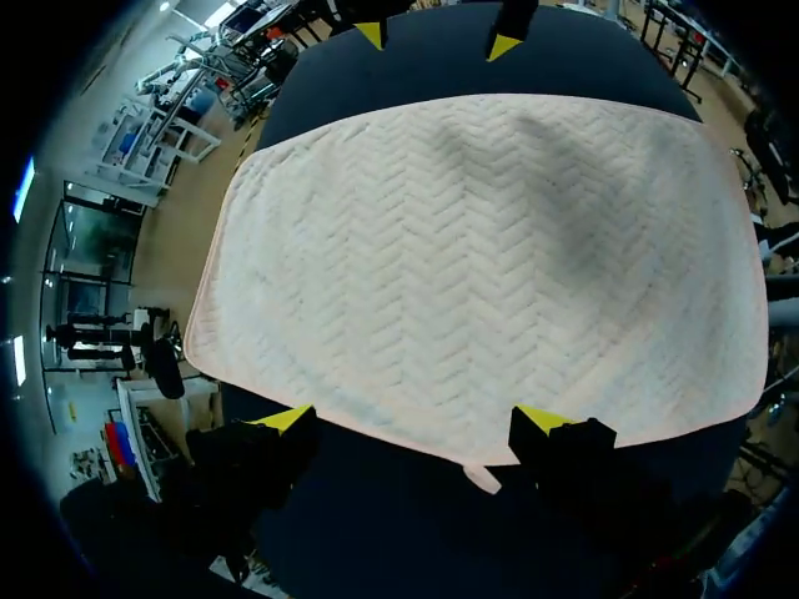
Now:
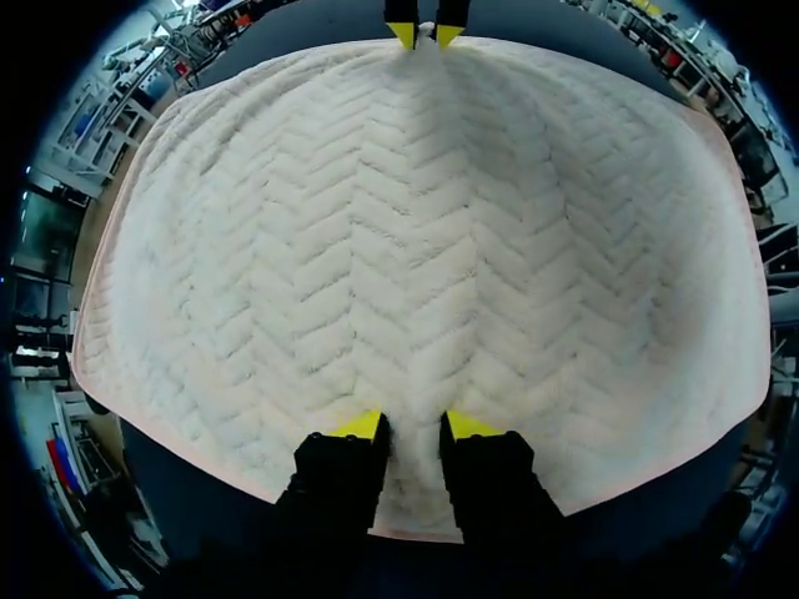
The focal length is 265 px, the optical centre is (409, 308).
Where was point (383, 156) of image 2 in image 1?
[414, 222]
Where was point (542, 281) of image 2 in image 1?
[503, 296]
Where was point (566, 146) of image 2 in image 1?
[534, 197]
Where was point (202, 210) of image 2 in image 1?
[302, 249]
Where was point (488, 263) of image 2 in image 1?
[471, 287]
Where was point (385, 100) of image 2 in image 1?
[412, 176]
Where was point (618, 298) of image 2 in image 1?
[562, 305]
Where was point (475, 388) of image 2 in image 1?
[461, 355]
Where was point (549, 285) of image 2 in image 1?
[508, 298]
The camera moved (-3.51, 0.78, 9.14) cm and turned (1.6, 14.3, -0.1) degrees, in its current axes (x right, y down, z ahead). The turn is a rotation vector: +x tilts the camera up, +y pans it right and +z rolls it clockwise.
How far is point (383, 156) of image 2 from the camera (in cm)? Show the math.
Same point in image 1: (414, 222)
Lens distortion: too large to triangulate
Estimated depth ≈ 10.9 cm
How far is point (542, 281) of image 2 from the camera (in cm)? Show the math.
Same point in image 1: (503, 296)
Lens distortion: too large to triangulate
Estimated depth ≈ 10.0 cm
